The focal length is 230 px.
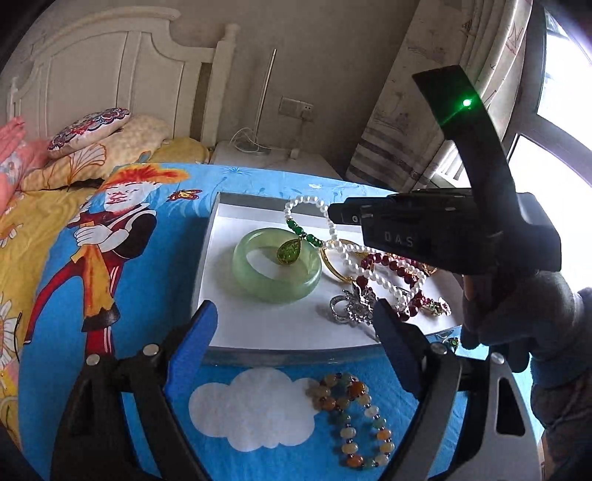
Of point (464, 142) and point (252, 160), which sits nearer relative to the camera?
point (464, 142)

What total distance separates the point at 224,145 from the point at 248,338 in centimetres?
91.7

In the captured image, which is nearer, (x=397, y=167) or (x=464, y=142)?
(x=464, y=142)

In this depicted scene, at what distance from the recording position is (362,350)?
5.38 inches

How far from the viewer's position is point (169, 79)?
66.5 cm

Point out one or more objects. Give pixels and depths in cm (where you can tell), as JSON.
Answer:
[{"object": "jade bangle", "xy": [276, 272]}, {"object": "pearl necklace", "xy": [374, 275]}, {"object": "white tray", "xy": [207, 266]}, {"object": "blue cartoon bedsheet", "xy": [148, 281], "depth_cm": 16.0}]

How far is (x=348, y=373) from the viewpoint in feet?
0.440

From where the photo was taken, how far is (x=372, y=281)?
8.99 inches

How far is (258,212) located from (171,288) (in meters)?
0.127

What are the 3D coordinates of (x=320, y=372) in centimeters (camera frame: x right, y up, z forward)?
(1.8, -9.2, 14.3)

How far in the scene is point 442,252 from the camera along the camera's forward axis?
0.294 ft

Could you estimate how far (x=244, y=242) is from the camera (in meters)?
0.194

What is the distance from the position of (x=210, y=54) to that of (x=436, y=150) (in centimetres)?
92.1

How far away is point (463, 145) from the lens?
7.4 cm

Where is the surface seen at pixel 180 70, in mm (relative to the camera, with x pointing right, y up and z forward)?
(-474, 720, 654)

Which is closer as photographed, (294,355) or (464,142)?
(464,142)

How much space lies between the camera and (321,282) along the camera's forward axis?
0.208m

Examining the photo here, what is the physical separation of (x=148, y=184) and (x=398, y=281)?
1.138ft
